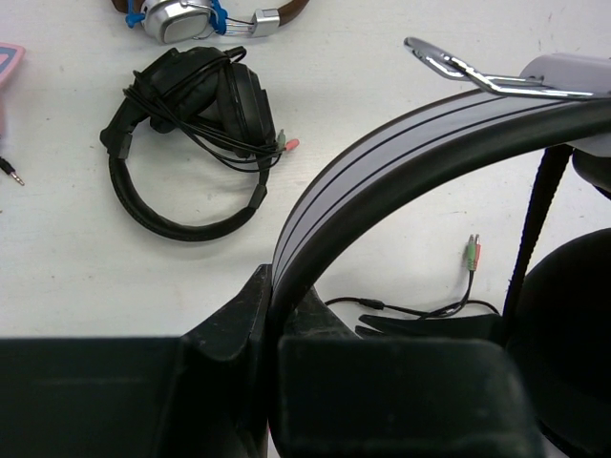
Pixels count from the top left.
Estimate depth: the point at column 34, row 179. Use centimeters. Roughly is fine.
Maybe 36cm.
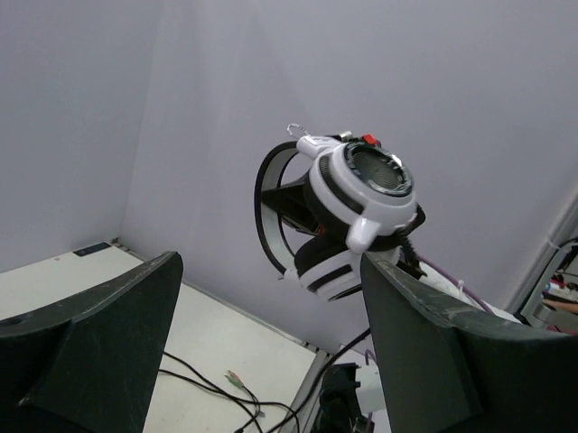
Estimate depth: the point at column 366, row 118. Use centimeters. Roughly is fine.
Maybe 80cm.
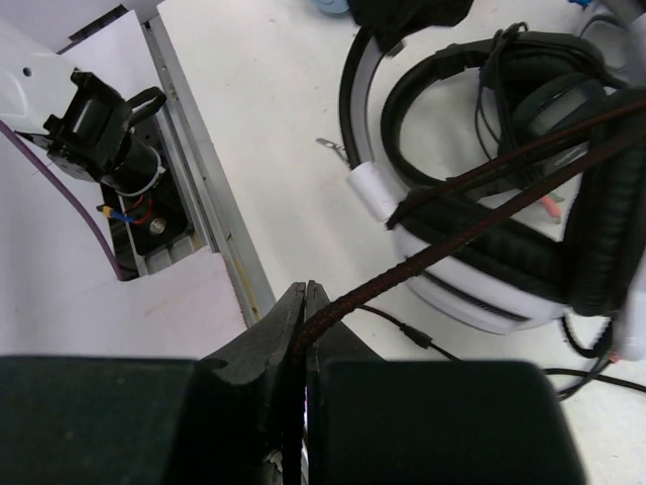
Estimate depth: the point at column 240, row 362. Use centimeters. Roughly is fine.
Maybe 7cm.
